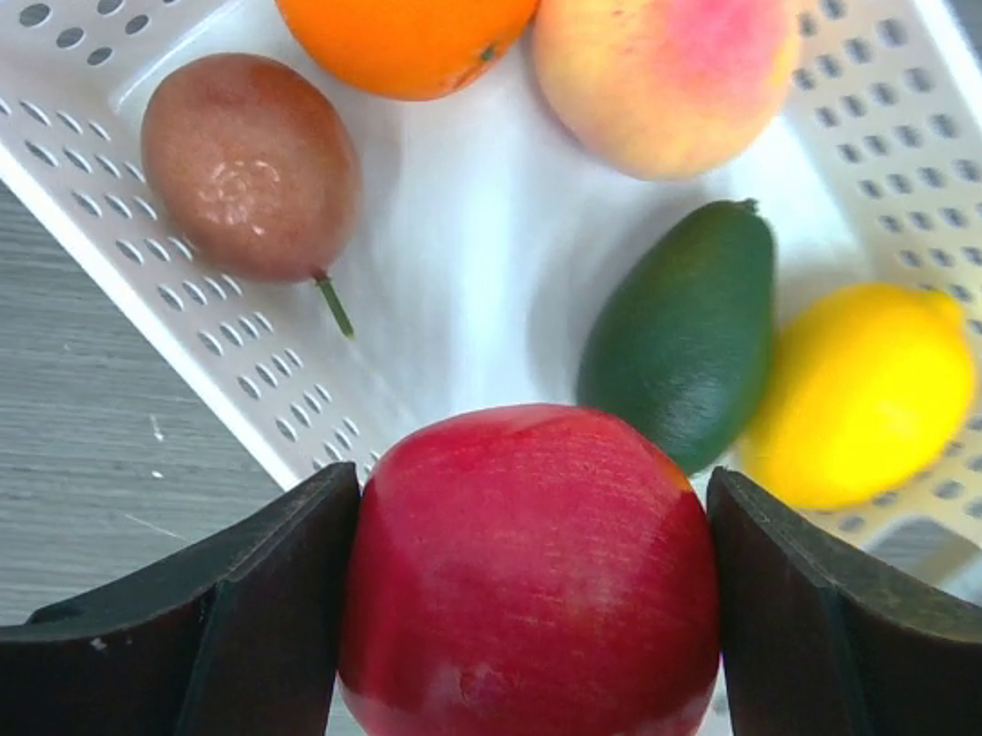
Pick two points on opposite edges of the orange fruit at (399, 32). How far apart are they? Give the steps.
True size ≈ 6.2 cm
Edges: (292, 32), (520, 32)
Apparent size = 520 - 292 = 228 px
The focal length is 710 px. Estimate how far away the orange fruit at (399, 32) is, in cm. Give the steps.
Distance from the camera = focal length · true size / apparent size = 710 · 6.2 / 228 = 19.3 cm
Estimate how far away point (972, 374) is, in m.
0.23
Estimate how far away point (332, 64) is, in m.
0.20
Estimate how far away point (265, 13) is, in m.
0.23
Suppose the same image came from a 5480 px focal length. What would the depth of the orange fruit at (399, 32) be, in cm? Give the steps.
Distance from the camera = focal length · true size / apparent size = 5480 · 6.2 / 228 = 149.0 cm
